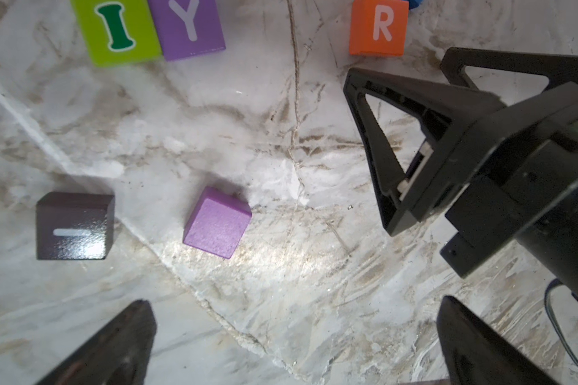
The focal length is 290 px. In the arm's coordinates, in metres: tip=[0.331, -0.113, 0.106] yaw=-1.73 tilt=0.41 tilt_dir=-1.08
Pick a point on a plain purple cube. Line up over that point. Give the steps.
Plain purple cube: at (218, 223)
Going straight down, the gripper lands at: (252, 212)
Gap right in the image ≈ -0.020 m
Gap up in the image ≈ -0.002 m
Image right, in the arm's axes = (cos(yaw), sin(yaw)) = (cos(-1.73), sin(-1.73)) = (-0.159, -0.987)
Image up, in the arm's axes = (-sin(yaw), cos(yaw)) = (0.987, -0.159)
Move = gap right × image right + gap up × image up = -0.020 × (-0.159, -0.987) + (-0.002) × (0.987, -0.159) = (0.001, 0.020) m
Target = tip + move = (0.331, -0.113) + (0.001, 0.020) = (0.332, -0.093) m
Distance to move = √(0.001² + 0.020²) = 0.02002 m
Lined up already (within 0.02 m)? 0.02002 ≥ 0.02, so no
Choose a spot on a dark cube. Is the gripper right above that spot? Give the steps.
Dark cube: at (74, 226)
Going straight down, the gripper lands at: (252, 212)
Gap right in the image ≈ -0.087 m
Gap up in the image ≈ 0.006 m (as if seen from straight overhead; perspective puts the point's pixel below the landing spot)
Image right, in the arm's axes = (cos(yaw), sin(yaw)) = (cos(-1.73), sin(-1.73)) = (-0.159, -0.987)
Image up, in the arm's axes = (-sin(yaw), cos(yaw)) = (0.987, -0.159)
Move = gap right × image right + gap up × image up = -0.087 × (-0.159, -0.987) + 0.006 × (0.987, -0.159) = (0.020, 0.085) m
Target = tip + move = (0.331, -0.113) + (0.020, 0.085) = (0.351, -0.028) m
Distance to move = √(0.020² + 0.085²) = 0.087 m
Lined up (within 0.02 m)? 0.087 ≥ 0.02, so no
